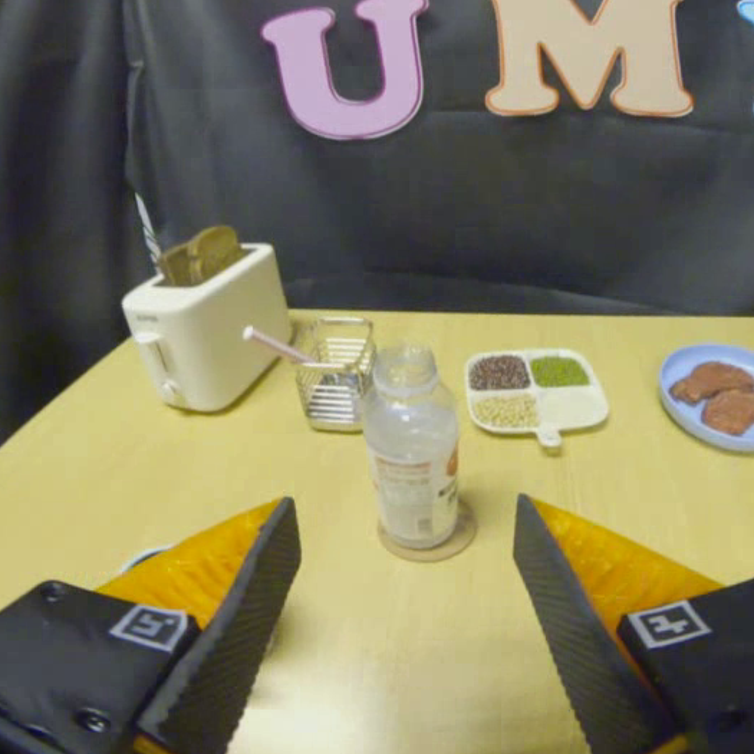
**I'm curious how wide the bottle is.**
5.6 cm

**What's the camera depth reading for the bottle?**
27.3 cm

